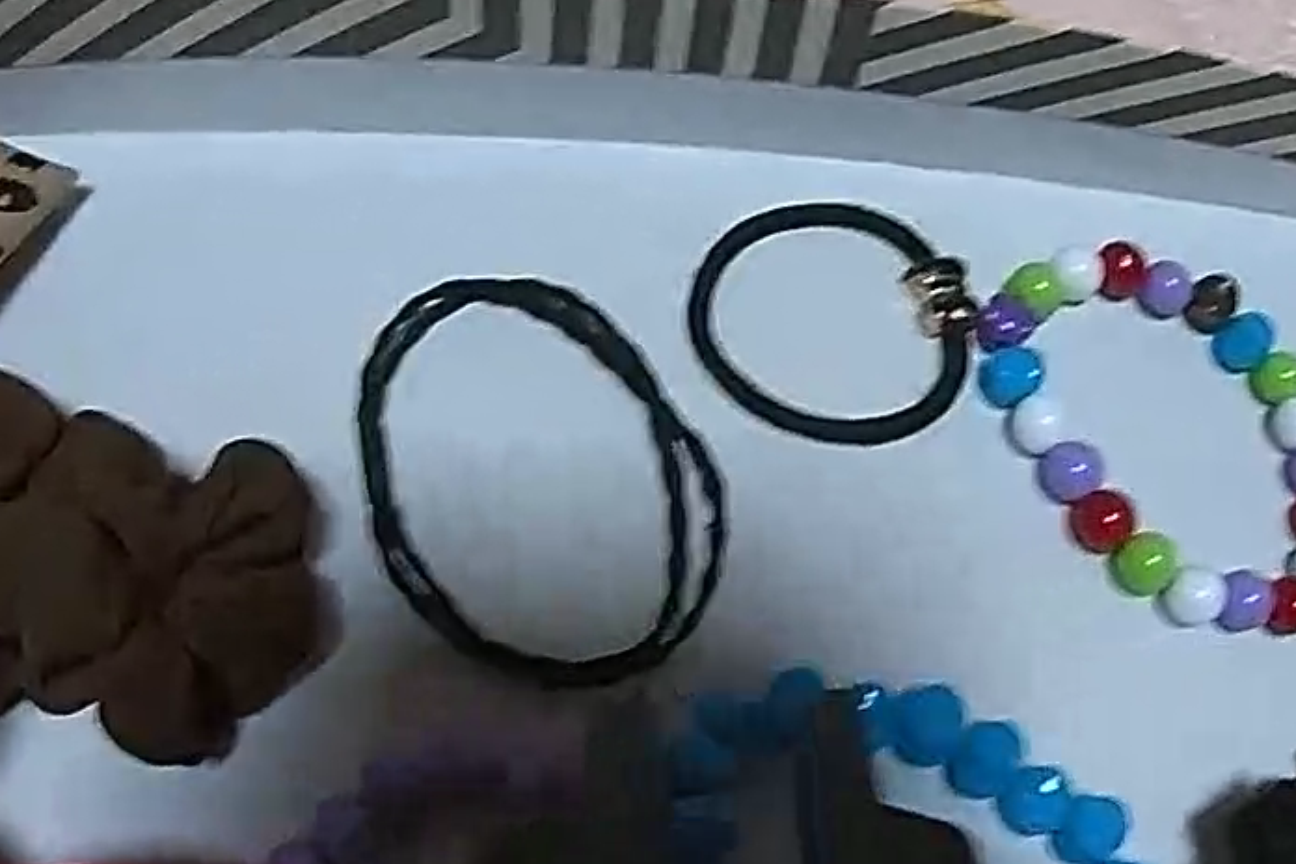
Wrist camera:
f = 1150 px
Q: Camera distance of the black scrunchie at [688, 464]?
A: 16.6 cm
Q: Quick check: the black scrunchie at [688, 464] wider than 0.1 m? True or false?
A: false
